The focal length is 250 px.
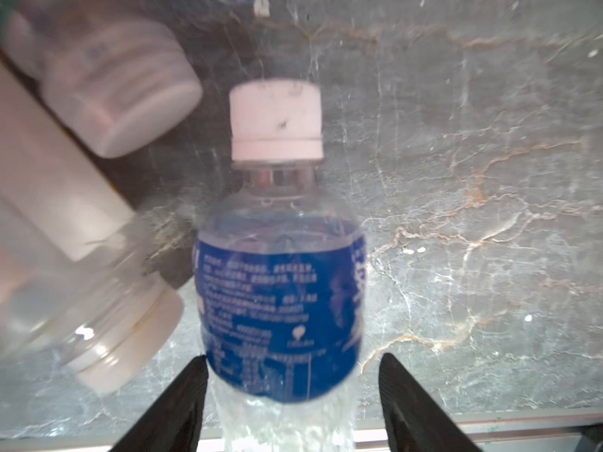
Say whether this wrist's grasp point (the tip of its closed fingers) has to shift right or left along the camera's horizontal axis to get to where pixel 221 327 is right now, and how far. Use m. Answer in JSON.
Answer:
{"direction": "left", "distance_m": 0.020}

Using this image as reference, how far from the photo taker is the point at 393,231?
0.142 metres

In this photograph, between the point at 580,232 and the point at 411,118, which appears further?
the point at 580,232

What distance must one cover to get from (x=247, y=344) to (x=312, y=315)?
2.0cm

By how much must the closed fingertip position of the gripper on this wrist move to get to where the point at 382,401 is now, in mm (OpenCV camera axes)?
(33, 10, 0)

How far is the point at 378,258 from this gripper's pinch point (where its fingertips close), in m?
0.077

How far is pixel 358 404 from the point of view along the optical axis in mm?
172

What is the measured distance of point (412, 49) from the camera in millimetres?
119

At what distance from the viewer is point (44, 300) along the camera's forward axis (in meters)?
0.066

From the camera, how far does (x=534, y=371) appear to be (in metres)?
0.194

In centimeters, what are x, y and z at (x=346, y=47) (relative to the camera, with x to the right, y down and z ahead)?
(2.0, -7.4, 11.4)

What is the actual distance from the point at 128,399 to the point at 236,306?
0.414 ft

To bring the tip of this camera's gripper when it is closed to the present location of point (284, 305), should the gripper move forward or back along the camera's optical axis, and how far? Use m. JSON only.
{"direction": "back", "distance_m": 0.024}

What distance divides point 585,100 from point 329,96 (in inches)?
5.61

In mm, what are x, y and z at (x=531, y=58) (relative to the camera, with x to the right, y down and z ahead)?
(115, -79, 131)

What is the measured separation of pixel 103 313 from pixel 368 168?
12.1 cm

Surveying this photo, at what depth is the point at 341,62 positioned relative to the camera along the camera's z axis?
115 mm

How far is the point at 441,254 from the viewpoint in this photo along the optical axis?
0.499 feet

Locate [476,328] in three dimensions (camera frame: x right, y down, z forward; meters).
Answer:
(0.116, 0.064, 0.173)

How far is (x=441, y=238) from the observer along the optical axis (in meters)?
0.149

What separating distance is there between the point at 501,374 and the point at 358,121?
0.653 feet

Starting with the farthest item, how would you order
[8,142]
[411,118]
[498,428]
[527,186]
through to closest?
[498,428] > [527,186] > [411,118] > [8,142]

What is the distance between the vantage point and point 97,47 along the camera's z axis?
0.062 metres

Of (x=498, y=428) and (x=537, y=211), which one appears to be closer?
(x=537, y=211)

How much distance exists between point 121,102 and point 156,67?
0.042 feet

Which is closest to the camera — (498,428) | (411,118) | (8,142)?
(8,142)

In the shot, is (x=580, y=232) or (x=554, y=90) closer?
(x=554, y=90)
